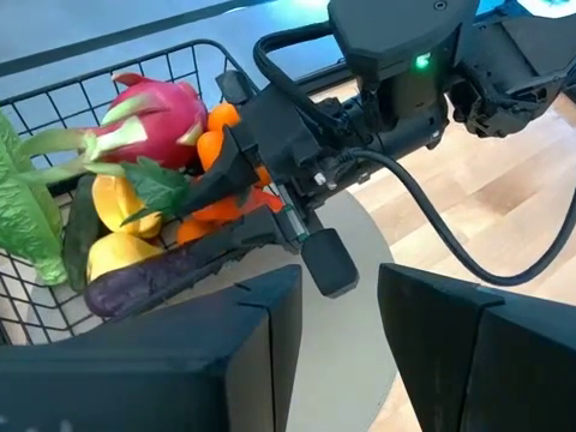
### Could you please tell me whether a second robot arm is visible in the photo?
Yes, another robot arm is visible in the photo.

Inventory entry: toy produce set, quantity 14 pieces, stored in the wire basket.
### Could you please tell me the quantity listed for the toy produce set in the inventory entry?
The listed quantity is 14 pieces.

### Does the pink dragon fruit at (155, 120) sit beyond the 82 cm mark from the camera? (yes/no)
no

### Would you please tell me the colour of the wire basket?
The wire basket is black.

### Could you check which is nearer to the camera, the small green light at (423, 60) or the purple eggplant at (155, 279)?
small green light

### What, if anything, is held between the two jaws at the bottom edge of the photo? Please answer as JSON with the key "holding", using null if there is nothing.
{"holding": null}

